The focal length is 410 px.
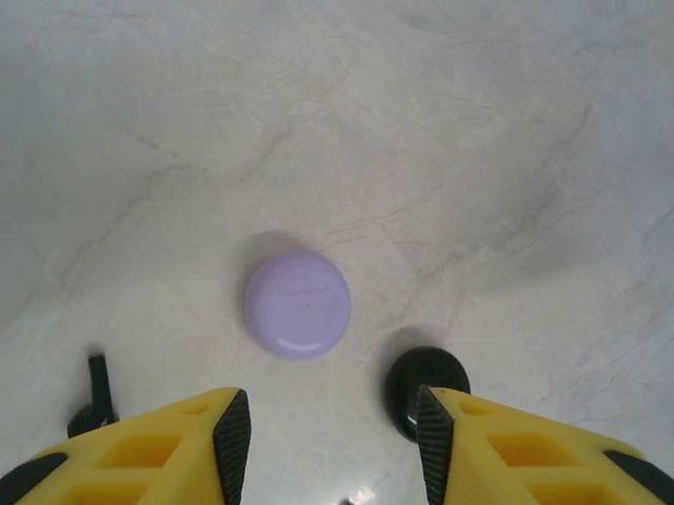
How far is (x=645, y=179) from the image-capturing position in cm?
37.4

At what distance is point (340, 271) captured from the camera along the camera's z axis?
0.195m

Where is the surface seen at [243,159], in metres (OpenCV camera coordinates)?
(-0.042, -0.045, 0.198)

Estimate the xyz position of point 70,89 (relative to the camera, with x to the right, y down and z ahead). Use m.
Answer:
(-0.107, -0.067, 0.167)

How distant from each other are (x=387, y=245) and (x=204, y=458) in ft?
0.580

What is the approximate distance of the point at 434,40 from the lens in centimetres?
27.1

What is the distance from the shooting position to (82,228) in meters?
0.162

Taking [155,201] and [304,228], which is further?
[304,228]

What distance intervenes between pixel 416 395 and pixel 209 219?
0.129 meters

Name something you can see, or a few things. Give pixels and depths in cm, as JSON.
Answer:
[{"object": "black case", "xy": [427, 370], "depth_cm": 20.7}, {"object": "lilac case", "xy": [298, 305], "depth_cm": 18.0}]

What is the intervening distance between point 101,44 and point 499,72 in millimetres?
257

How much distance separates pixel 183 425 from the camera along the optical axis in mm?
70

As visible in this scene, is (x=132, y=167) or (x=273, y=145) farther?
(x=273, y=145)

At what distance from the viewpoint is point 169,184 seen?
7.09 inches

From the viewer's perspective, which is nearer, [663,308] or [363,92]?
[363,92]

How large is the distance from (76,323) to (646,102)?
19.70 inches

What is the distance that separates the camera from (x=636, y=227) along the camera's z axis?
0.355 meters

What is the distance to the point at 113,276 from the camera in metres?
0.165
